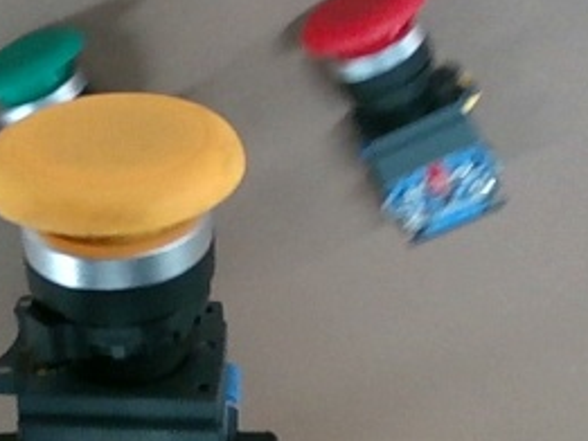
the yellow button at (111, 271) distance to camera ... 0.12 meters.
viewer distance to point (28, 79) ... 0.25 meters.
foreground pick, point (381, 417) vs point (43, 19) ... Point (43, 19).
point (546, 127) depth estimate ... 0.30 meters.
